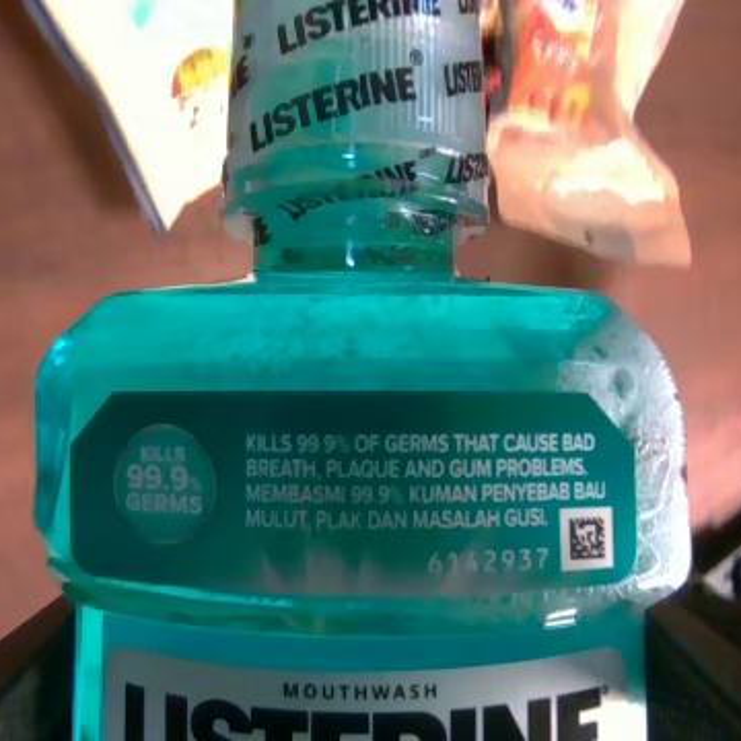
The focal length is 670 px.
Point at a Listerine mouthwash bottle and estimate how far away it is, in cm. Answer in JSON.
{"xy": [365, 501], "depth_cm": 6.4}
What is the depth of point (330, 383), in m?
0.065
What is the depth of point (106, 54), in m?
0.236
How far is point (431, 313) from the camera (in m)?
0.069
